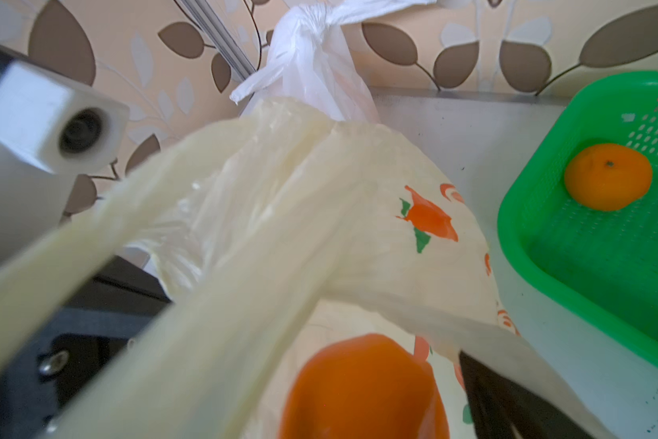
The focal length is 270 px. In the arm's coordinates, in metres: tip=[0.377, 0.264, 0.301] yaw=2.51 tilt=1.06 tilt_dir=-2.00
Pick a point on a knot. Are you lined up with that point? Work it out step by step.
Knot: at (313, 15)
Spot straight below the gripper: (423, 367)
Gap right in the image ≈ -0.067 m
Gap up in the image ≈ 0.363 m
Image right, in the arm's axes = (cos(yaw), sin(yaw)) = (cos(2.51), sin(2.51)) = (-0.807, 0.590)
Image up, in the arm's axes = (-sin(yaw), cos(yaw)) = (-0.590, -0.807)
Move = gap right * image right + gap up * image up = -0.067 * (-0.807, 0.590) + 0.363 * (-0.590, -0.807) = (-0.160, -0.332) m
Target = tip + move = (0.377, 0.264) + (-0.160, -0.332) = (0.217, -0.068) m
Distance to move = sqrt((-0.160)^2 + (-0.332)^2) = 0.369 m
Lined up (within 0.02 m)? 0.369 >= 0.02, so no
